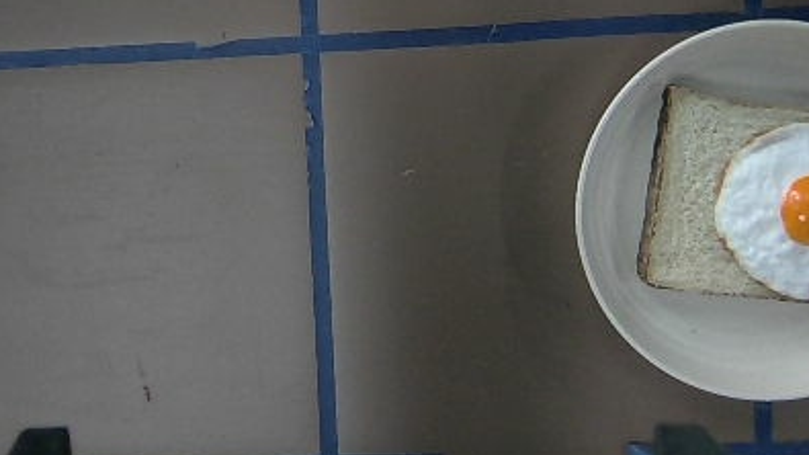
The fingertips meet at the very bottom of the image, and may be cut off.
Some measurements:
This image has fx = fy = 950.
Is the plate at (736, 347) beyond where the jaws end up after a 70cm advance along their pointing direction? no
In this wrist-cam shot, is the plate at (736, 347) right of the fingers? yes
